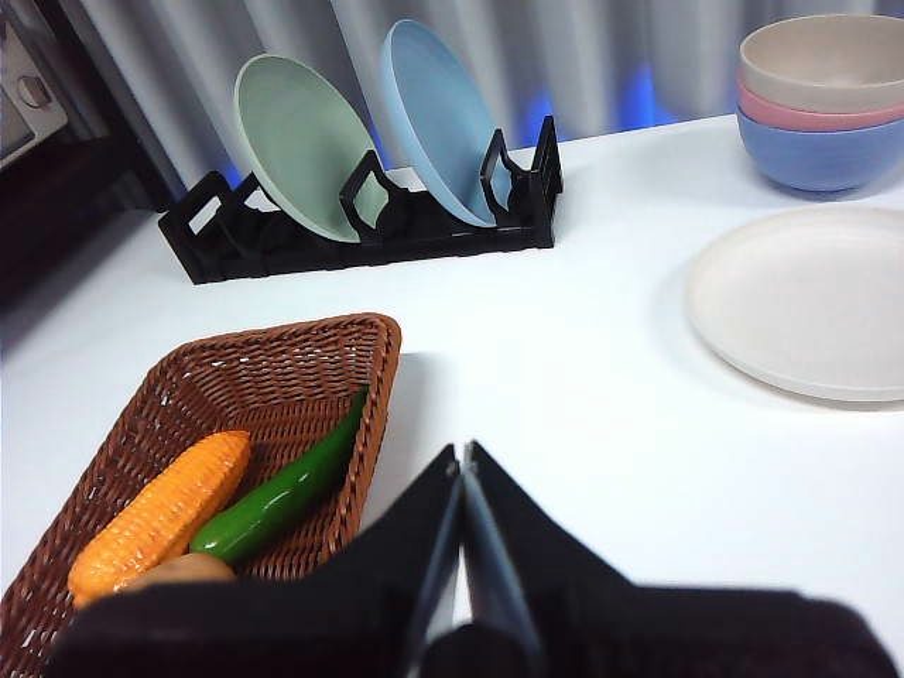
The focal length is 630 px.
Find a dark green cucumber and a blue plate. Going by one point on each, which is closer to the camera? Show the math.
Dark green cucumber: pixel (284, 495), depth ≈ 38.1 cm
Blue plate: pixel (431, 119), depth ≈ 60.2 cm
Depths: 38.1 < 60.2
Answer: dark green cucumber
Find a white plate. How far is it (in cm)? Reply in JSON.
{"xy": [805, 297], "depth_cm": 45.6}
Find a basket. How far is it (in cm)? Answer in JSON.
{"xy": [270, 373], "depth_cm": 48.9}
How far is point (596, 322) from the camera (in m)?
0.502
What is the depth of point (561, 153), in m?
0.753
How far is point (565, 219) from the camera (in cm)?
63.4
